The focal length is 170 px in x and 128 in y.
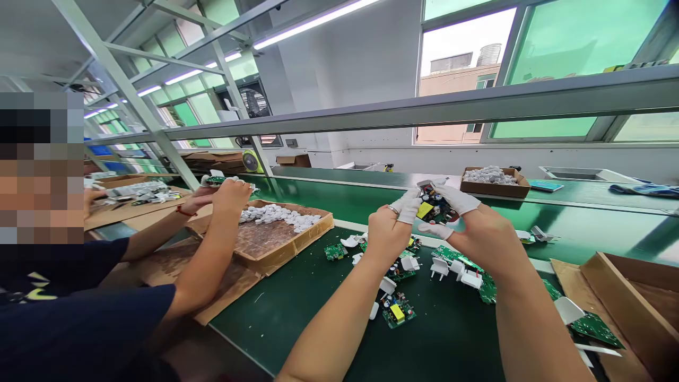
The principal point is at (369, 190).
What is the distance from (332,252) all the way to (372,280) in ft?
0.879

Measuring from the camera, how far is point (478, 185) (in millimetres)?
803

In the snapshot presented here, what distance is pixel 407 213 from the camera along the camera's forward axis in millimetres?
187

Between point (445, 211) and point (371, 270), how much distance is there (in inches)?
4.94

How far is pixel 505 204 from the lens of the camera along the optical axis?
0.771m

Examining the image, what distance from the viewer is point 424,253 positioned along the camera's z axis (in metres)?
0.409

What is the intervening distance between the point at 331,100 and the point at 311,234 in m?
2.192

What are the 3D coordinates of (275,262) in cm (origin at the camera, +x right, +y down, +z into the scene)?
(-22.0, 22.3, 39.0)

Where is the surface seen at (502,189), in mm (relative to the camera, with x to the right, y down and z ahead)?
(604, -7, 750)

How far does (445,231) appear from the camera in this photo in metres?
0.180

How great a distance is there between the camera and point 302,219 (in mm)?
584

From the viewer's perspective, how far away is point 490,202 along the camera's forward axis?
0.798 metres

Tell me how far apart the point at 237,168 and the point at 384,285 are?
190.1 cm

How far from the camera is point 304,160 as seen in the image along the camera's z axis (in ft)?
9.481

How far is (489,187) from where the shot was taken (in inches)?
30.58

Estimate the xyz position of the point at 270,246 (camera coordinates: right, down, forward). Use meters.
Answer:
(-0.287, 0.214, 0.486)
